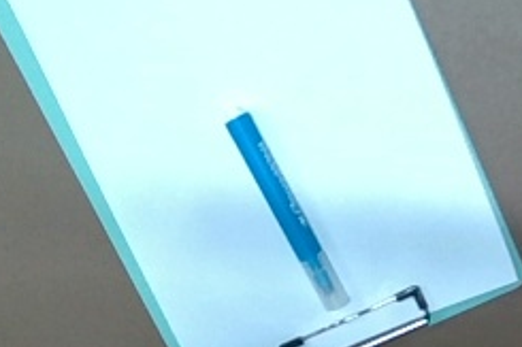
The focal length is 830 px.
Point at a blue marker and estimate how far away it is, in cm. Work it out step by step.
Location: (246, 133)
Opposite edges: (237, 118), (339, 307)
Size in the image = √((339 - 237)² + (307 - 118)²) = 215 px
True size ≈ 12.8 cm
Distance from the camera = focal length × true size / size in the image = 830 × 12.8 / 215 = 49.4 cm
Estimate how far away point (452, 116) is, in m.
0.48
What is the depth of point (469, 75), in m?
0.48
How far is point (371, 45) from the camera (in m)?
0.47
